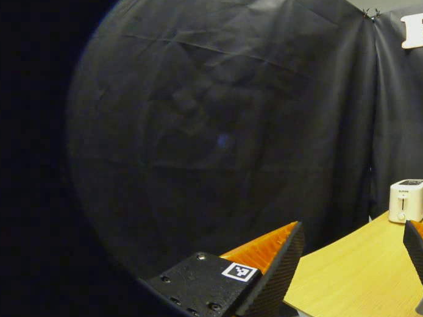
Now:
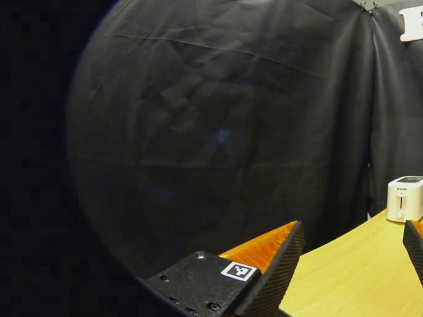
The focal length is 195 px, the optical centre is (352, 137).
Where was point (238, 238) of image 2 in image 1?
[242, 238]
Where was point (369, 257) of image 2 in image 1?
[373, 255]
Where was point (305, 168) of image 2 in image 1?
[310, 171]
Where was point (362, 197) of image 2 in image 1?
[365, 199]
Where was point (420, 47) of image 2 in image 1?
[421, 54]
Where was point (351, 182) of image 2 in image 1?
[354, 185]
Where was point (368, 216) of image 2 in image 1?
[370, 218]
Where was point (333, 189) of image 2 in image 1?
[336, 192]
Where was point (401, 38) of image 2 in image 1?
[402, 45]
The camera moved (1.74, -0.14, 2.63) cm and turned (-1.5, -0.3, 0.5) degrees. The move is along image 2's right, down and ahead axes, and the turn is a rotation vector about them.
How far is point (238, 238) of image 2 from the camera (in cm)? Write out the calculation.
Match in image 1: (242, 238)
Lens distortion: too large to triangulate
Depth ≈ 42.1 cm
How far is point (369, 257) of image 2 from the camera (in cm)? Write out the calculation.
Match in image 1: (373, 255)
Lens distortion: too large to triangulate
Depth ≈ 37.8 cm
